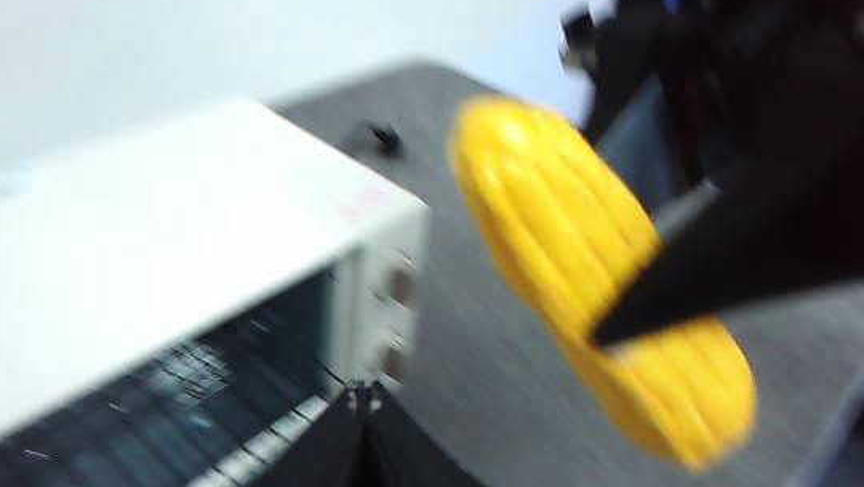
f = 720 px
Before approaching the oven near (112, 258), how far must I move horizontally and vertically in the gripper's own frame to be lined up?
Left: 15.0 centimeters, then down: 8.0 centimeters.

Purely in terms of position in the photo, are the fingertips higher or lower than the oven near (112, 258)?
Lower.

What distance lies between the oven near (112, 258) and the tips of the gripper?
34.3 centimeters.

